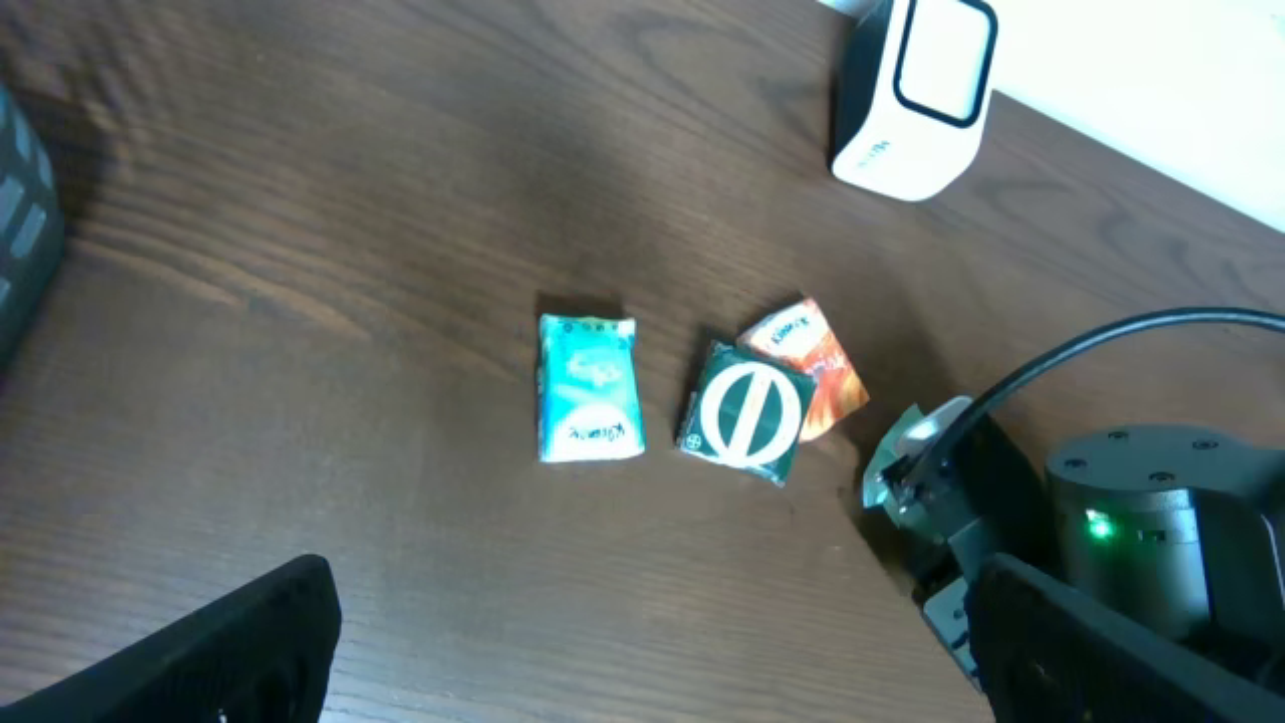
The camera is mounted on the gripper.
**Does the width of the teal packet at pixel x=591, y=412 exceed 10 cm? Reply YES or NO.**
NO

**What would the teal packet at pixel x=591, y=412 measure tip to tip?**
7.2 cm

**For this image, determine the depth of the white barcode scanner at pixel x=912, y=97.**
41.5 cm

